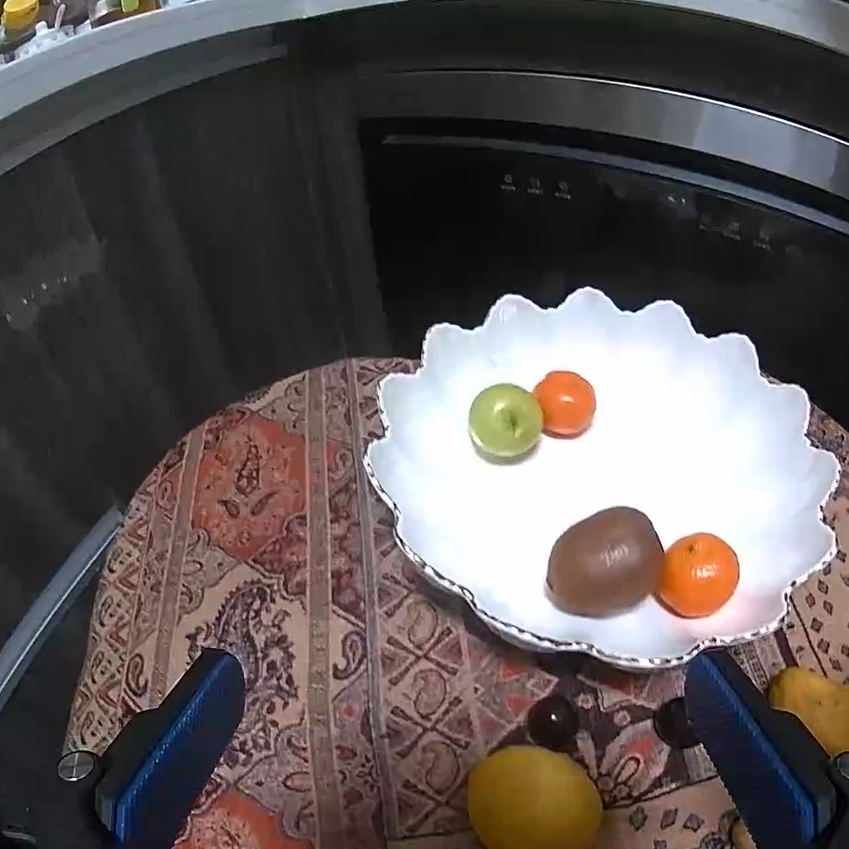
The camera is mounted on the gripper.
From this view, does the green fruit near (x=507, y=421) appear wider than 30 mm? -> yes
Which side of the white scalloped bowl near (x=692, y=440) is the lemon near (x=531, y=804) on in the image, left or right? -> left
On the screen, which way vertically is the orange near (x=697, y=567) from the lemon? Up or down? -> up
